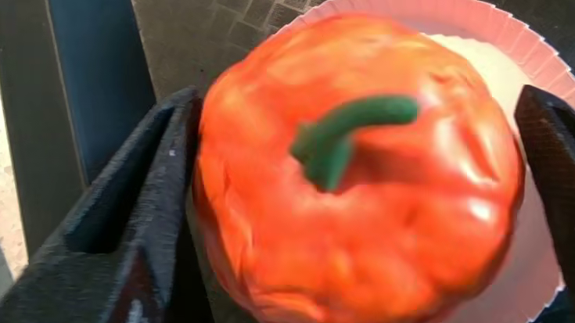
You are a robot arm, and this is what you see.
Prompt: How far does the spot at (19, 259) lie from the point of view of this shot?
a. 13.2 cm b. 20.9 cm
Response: b

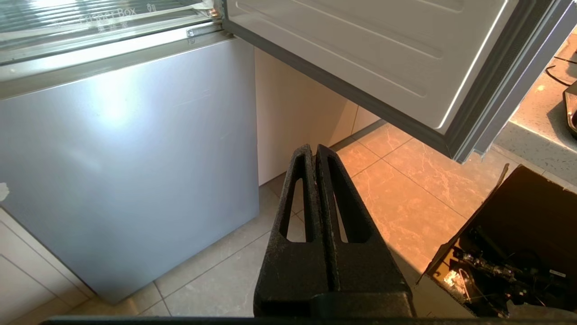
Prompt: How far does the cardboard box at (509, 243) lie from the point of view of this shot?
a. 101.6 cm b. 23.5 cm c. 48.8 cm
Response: a

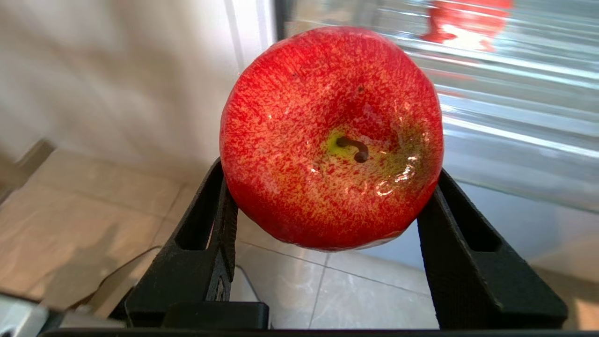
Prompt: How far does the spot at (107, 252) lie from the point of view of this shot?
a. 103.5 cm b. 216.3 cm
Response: a

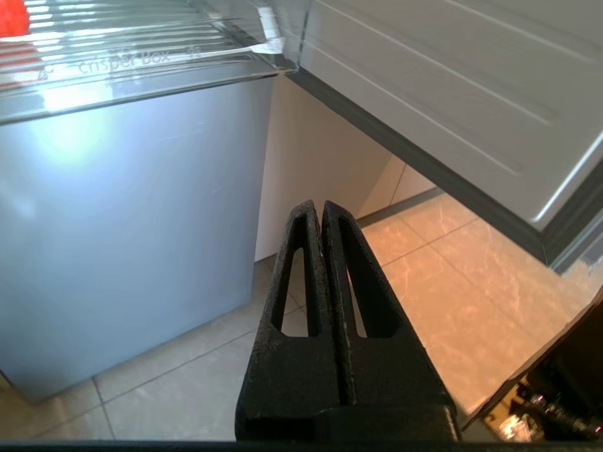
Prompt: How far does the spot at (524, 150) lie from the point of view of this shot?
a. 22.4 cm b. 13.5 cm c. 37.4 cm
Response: c

